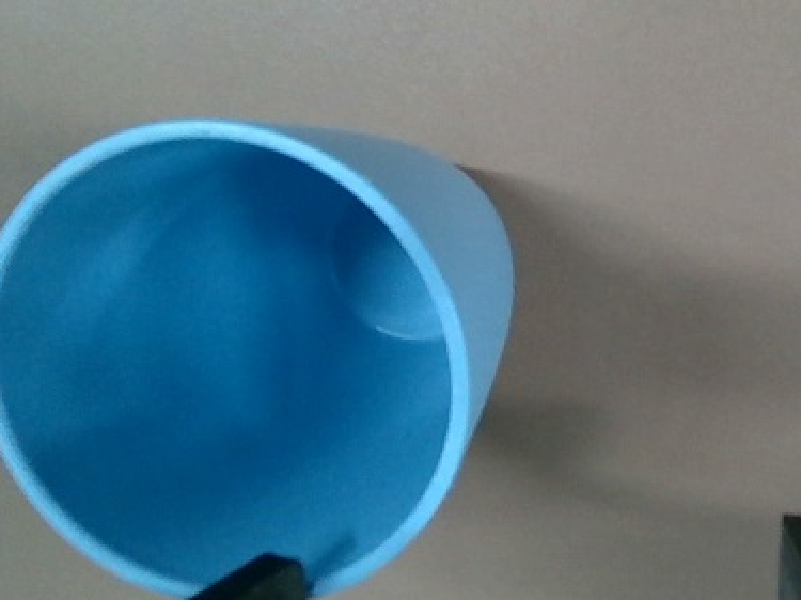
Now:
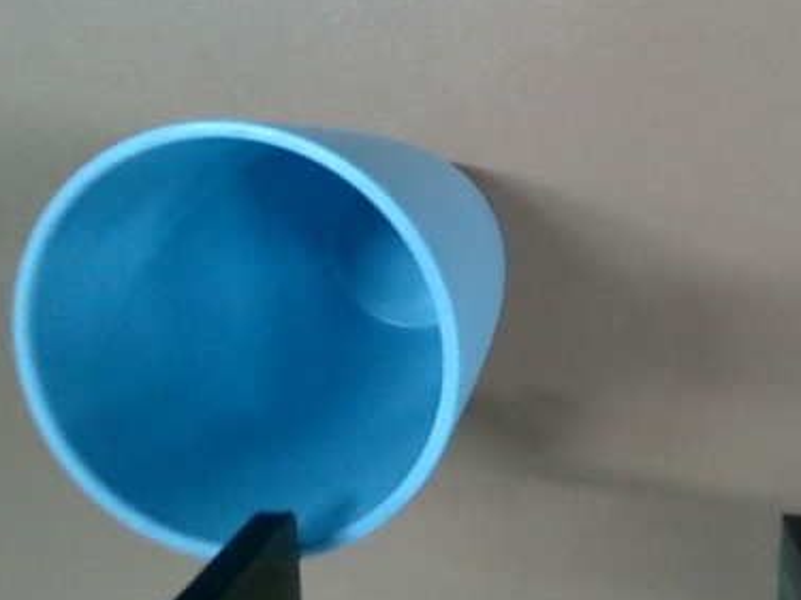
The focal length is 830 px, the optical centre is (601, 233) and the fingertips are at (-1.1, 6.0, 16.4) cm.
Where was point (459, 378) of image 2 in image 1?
[468, 399]
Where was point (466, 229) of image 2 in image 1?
[472, 236]
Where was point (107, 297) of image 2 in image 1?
[80, 312]
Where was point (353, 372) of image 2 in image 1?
[350, 384]
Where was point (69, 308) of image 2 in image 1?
[37, 324]
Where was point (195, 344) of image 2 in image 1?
[179, 362]
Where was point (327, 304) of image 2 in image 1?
[326, 316]
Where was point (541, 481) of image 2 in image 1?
[549, 497]
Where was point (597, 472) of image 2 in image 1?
[606, 487]
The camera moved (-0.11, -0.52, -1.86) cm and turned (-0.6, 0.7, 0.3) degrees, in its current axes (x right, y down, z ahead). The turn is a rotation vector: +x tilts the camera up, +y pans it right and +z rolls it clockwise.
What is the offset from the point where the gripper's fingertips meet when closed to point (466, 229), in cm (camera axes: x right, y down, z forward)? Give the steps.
In image 1: (472, 236)
Lens distortion: small
With the camera's turn undone = (472, 236) rotated by (0.6, -0.7, -0.3) degrees = (462, 228)
Parallax in x = 462 - 466 = -4 px, too small to triangulate
Depth by eye: about 18.7 cm
Right of the camera = (x - centre x) * depth / focal length = (466 - 601) * 18.7 / 830 = -3.0 cm
Down from the camera = (y - centre y) * depth / focal length = (229 - 233) * 18.7 / 830 = -0.1 cm
From the fingertips = (right, down, depth) - fingertips = (-3.0, -0.1, 18.7) - (-1.1, 6.0, 16.4) = (-1.9, -6.1, 2.3) cm
Between the fingers? no
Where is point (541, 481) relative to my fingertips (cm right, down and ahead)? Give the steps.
In image 1: (549, 497)
Lens distortion: small, but the parallax is too slight for a reliable depth
Depth by eye: about 25.4 cm
Right of the camera = (x - centre x) * depth / focal length = (541 - 601) * 25.4 / 830 = -1.8 cm
Down from the camera = (y - centre y) * depth / focal length = (481 - 233) * 25.4 / 830 = 7.6 cm
From the fingertips = (right, down, depth) - fingertips = (-1.8, 7.6, 25.4) - (-1.1, 6.0, 16.4) = (-0.7, 1.6, 9.0) cm
Between the fingers? no
